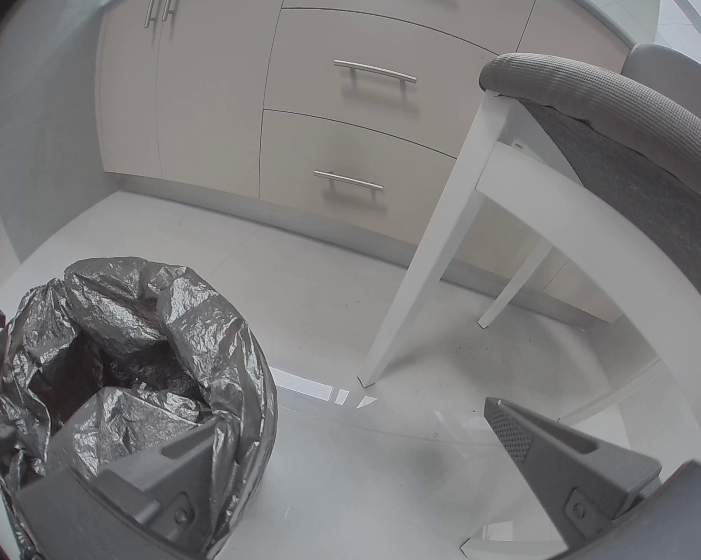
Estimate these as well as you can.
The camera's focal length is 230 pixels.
How much distance separates the camera from point [468, 332] (inches)? Answer in JSON.
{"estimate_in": 20.2}
How much distance separates the camera from point [452, 309] (inches)? Answer in JSON.
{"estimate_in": 22.3}
How much distance separates the camera from point [438, 459] (inches)? Answer in JSON.
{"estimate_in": 11.4}
How much distance separates the camera from point [268, 251] (inches)? Answer in JSON.
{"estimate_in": 23.1}
